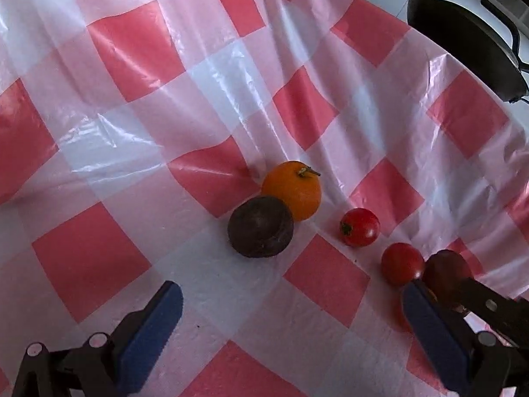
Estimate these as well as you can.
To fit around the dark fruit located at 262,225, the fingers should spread 1.6in.
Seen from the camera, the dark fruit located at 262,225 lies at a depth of 6.2in.
